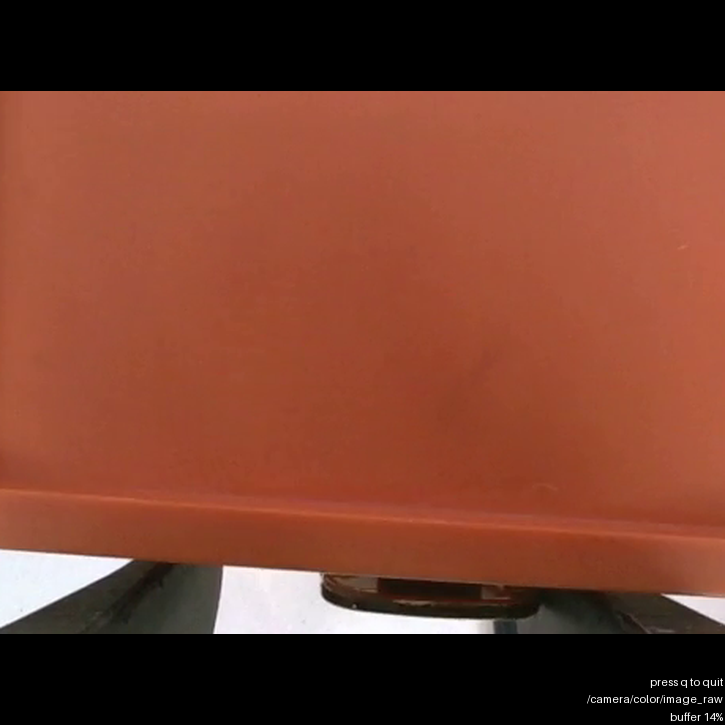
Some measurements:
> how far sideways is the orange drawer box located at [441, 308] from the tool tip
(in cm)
Right by 1.0 cm
